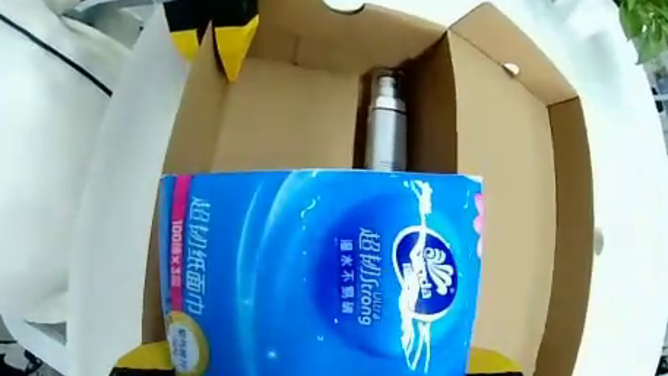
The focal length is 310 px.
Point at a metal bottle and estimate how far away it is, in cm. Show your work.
Pixel: (383, 122)
Opposite edges: (367, 119), (407, 119)
Span in the image = 407 − 367 = 40 px
Real span ≈ 3.1 cm
Distance from the camera = focal length × real span ÷ span in the image = 310 × 3.1 ÷ 40 = 24.0 cm
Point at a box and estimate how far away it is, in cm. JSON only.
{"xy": [516, 275], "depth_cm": 18.1}
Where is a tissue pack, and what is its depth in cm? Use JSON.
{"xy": [319, 348], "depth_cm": 6.5}
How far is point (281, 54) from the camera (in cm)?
23.7
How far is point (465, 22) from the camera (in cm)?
16.9
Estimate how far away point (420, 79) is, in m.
0.213
